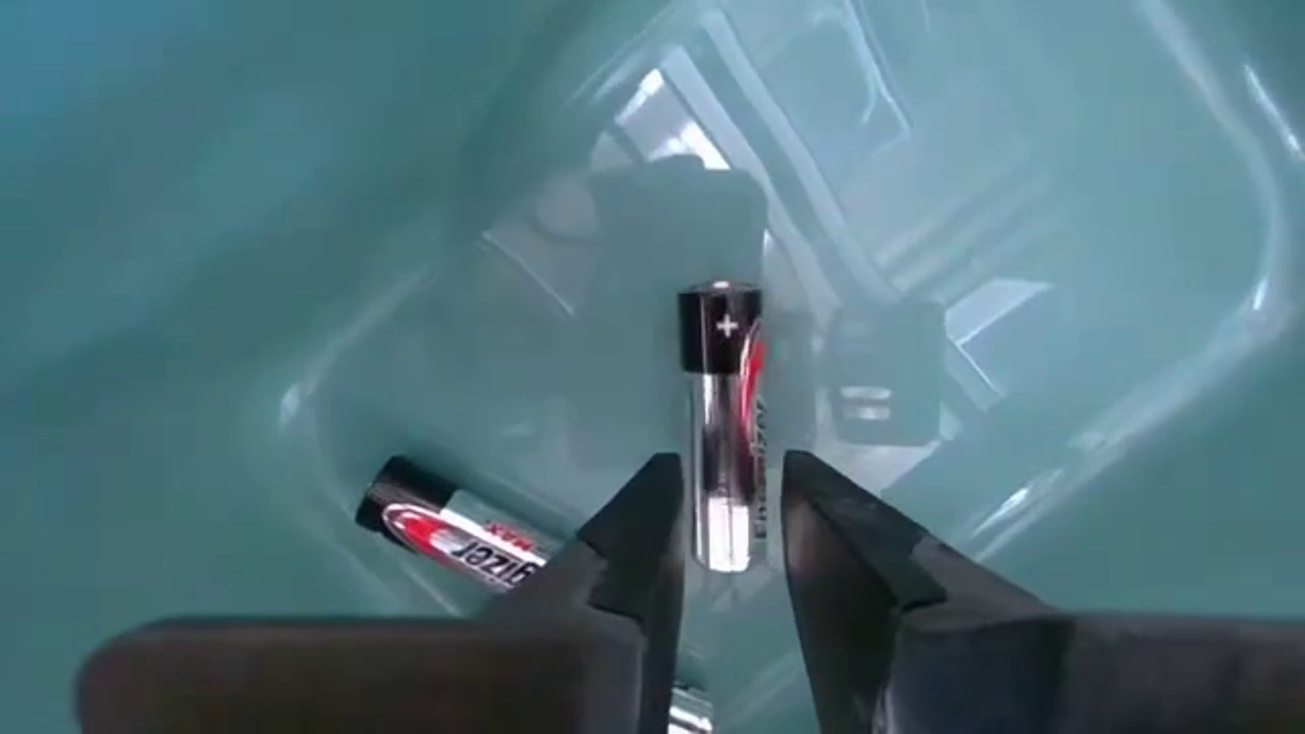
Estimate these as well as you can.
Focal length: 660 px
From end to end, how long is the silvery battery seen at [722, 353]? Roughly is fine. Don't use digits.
Five centimetres
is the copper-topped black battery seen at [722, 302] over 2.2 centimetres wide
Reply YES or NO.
NO
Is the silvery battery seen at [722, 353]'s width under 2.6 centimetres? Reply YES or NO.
YES
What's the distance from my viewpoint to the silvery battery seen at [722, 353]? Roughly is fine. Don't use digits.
Eleven centimetres
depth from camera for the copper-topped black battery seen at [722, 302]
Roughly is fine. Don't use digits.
Ten centimetres
